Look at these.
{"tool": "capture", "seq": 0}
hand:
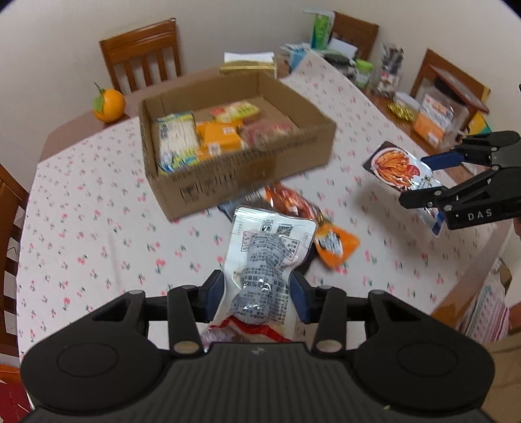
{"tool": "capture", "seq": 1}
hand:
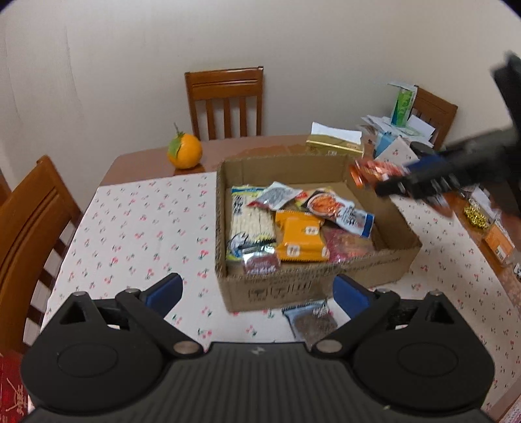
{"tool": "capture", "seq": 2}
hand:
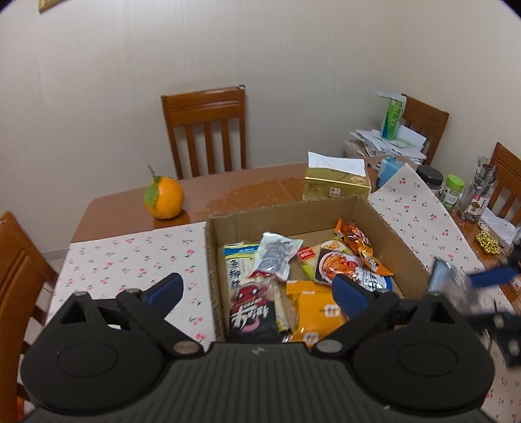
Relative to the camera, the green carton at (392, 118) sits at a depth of 1012 millimeters.
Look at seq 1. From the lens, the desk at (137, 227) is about 388 millimeters away.
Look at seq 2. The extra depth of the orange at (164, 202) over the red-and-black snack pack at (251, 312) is 178 millimeters.
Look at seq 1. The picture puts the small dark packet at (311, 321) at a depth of 249 millimeters.
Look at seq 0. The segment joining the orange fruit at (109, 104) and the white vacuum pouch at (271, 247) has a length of 508 millimeters.
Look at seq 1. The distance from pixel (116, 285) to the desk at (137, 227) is 119 millimeters.
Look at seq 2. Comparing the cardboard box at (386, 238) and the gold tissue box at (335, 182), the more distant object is the gold tissue box.
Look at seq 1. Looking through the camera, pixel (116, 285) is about 300 millimeters away.
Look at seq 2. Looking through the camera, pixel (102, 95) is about 864 millimeters away.
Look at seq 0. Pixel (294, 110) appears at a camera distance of 386 millimeters.
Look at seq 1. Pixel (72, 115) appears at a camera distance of 995 millimeters.
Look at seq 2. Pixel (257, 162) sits 1316 millimeters from the camera.
